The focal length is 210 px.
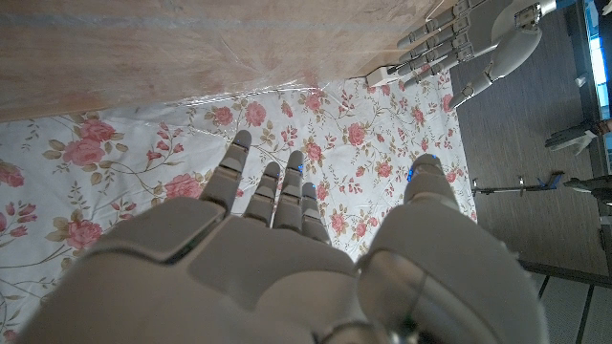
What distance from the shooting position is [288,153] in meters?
0.670

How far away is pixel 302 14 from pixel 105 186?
1.722 feet

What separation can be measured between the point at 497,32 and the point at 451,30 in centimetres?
6.9

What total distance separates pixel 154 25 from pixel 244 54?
0.159 meters

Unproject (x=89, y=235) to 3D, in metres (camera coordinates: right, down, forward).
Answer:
(-0.471, 0.111, 0.454)

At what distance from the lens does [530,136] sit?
147.7 centimetres

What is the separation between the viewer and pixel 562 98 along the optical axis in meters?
1.327

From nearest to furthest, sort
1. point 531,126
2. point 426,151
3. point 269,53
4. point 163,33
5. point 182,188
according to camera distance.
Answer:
point 163,33 < point 269,53 < point 182,188 < point 426,151 < point 531,126

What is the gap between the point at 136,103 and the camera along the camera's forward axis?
1.510 feet

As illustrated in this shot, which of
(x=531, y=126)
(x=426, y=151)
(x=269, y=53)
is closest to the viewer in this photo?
(x=269, y=53)

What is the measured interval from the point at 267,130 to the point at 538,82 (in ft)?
5.986

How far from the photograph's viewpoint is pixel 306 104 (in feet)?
2.335

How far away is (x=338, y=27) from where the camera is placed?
427 millimetres

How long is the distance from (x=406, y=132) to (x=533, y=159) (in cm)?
127.7

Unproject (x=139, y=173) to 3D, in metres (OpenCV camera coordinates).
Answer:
(-0.396, -0.013, 0.492)

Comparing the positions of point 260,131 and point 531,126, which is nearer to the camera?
point 260,131

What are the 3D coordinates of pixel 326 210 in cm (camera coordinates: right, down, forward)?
(5.7, 9.8, 72.5)

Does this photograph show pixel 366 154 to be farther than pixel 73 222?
Yes

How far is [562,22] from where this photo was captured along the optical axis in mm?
1248

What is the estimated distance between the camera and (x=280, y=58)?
473 mm

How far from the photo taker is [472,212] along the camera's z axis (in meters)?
1.109

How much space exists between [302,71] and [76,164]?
0.549m

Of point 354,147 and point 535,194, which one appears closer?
point 354,147
